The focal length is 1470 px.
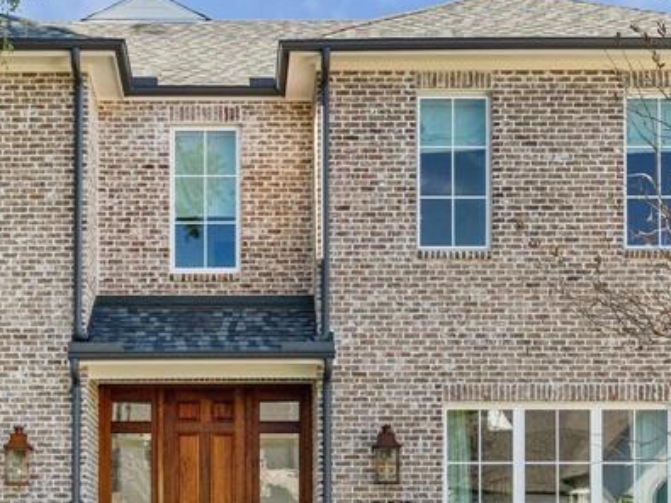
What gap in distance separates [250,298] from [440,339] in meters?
2.32

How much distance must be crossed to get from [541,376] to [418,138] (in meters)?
2.74

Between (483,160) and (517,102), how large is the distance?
0.68 m

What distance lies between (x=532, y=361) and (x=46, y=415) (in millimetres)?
4947

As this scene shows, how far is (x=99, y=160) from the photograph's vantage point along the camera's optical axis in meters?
16.2

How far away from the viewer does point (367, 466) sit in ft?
48.4

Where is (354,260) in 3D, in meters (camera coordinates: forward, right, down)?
(15.05, 0.19, 0.10)

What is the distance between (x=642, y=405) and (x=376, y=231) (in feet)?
10.6

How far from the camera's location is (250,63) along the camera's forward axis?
17343 mm

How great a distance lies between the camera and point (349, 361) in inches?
586

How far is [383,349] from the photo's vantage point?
588 inches

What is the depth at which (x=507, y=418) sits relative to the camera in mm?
14942

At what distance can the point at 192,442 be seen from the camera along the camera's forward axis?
619 inches

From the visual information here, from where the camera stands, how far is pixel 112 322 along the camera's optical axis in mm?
15396

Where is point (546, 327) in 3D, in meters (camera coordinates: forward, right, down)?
(14.98, 2.14, 0.77)

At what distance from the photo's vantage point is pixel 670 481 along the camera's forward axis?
14.9 m

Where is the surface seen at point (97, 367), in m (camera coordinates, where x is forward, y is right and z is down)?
(14.89, -2.44, 1.19)

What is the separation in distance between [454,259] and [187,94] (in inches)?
141
